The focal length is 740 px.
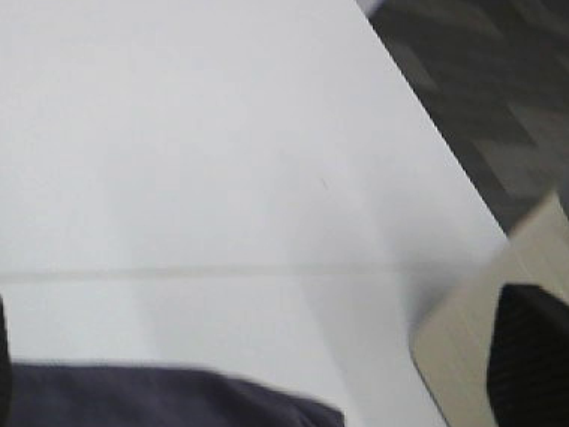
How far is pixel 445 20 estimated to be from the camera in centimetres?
358.0

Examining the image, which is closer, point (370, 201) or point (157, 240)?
point (157, 240)

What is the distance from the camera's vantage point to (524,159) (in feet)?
10.060

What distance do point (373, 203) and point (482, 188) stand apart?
2021mm

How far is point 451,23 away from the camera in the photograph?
3590 millimetres

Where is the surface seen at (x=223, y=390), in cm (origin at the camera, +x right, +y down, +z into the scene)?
(-4.2, 12.2, 52.6)

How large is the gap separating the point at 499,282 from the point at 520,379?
50.9 cm

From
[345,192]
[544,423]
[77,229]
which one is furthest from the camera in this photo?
[345,192]

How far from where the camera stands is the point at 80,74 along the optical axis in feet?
2.107

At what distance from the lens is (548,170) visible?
3137 mm

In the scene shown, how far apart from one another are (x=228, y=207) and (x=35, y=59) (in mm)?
211

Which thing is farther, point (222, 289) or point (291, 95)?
point (291, 95)

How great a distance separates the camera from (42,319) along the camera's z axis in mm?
481

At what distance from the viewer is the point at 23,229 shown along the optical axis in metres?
0.512

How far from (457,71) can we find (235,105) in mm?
2686

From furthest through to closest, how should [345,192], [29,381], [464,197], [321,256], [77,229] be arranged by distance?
[464,197] > [345,192] > [321,256] > [77,229] > [29,381]

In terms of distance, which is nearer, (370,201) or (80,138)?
(80,138)

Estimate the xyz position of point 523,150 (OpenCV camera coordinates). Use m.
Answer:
(0.991, -0.265, 3.122)

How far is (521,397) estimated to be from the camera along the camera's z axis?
0.375 ft

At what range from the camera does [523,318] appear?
0.367 ft

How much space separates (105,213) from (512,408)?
479 mm

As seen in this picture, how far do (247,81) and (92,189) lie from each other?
278 millimetres

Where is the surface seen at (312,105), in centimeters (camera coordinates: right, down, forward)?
(3.2, -12.3, 84.0)
